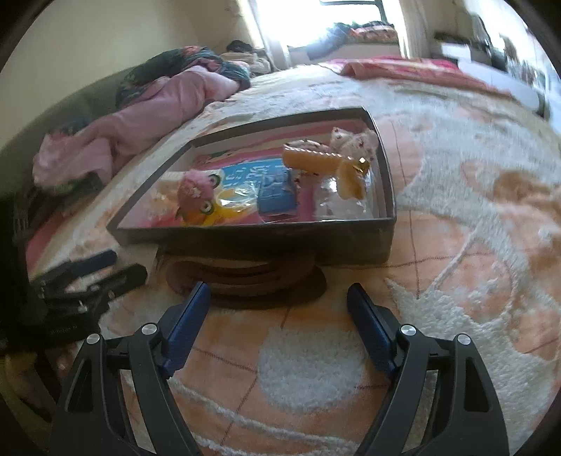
Would the point at [308, 55] be more than 40 inches from the camera in this shot?
Answer:
Yep
From the viewpoint of this shot, is the blanket at [455, 210] under 2 inches away?
Answer:
Nope
Please report the distance between the lens and the brown hair clip at [245, 276]. (Unit: inches) Roughly is fine. Leave out the unit.
Answer:
6
More than 3 inches between the camera and the point at [191, 229]?
Answer:
Yep
Does the point at [231, 94] fall at a range of less than 80 inches from the camera?
Answer:
Yep
